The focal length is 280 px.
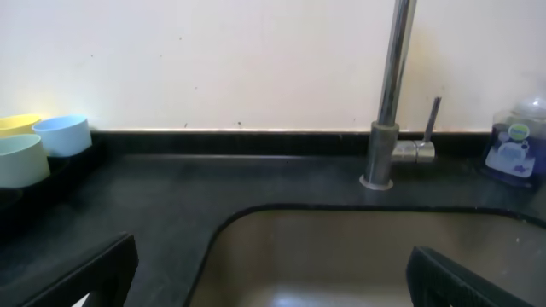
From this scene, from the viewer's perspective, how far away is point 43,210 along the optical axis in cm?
38.3

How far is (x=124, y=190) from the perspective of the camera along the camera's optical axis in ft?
1.419

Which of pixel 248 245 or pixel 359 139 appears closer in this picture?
pixel 248 245

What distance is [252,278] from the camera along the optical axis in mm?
390

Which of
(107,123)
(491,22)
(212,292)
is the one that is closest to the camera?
(212,292)

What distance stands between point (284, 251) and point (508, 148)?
1.231ft

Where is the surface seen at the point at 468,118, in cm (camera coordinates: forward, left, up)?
(49.5, -35.2, 6.7)

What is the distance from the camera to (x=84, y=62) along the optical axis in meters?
0.488

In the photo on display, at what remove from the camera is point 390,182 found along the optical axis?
42.7 centimetres

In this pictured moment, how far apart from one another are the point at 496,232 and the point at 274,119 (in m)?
0.368

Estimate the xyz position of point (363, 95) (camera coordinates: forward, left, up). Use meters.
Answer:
(0.480, -0.157, 0.105)

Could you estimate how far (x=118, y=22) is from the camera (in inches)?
18.01

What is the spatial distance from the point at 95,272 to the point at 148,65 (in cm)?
47.9

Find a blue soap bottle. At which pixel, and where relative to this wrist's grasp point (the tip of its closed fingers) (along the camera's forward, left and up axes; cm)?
[516,146], offset (31.7, -36.8, 4.6)

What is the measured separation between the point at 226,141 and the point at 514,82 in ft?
1.651

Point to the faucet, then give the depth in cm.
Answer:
(392, 94), 36.8 cm

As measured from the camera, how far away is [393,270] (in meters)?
0.413

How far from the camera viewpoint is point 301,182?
434 millimetres

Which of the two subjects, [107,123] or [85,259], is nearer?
[85,259]
